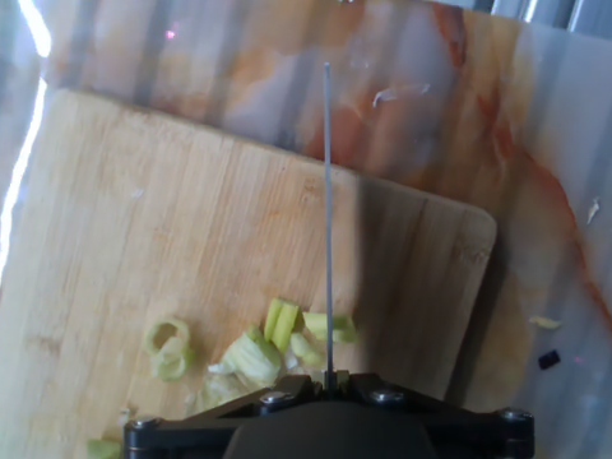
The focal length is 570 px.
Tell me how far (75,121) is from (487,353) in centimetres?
24.4

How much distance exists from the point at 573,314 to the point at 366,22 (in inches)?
7.27

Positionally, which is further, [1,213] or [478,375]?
[1,213]

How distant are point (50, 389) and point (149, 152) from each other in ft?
0.449

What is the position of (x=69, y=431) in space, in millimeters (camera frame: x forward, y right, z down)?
(316, -125, 107)

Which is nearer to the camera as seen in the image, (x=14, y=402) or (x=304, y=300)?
(x=304, y=300)

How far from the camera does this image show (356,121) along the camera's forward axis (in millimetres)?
298

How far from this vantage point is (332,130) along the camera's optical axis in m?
0.300

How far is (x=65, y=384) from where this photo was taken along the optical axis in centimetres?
31.4

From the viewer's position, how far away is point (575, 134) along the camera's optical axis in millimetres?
284

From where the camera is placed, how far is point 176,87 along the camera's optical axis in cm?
30.9

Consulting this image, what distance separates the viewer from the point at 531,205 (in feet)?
0.953

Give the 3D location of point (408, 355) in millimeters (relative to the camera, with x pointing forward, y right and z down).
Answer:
(290, 52, 64)

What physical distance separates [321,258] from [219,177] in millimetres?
66

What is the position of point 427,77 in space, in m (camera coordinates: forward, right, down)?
(0.291, 0.062, -0.078)

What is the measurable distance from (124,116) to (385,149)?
0.438 feet

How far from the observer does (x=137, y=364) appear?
308 mm

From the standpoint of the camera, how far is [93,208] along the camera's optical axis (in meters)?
0.303

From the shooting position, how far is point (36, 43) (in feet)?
1.040

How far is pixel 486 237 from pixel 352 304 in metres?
0.074

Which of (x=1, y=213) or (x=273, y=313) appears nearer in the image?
(x=273, y=313)
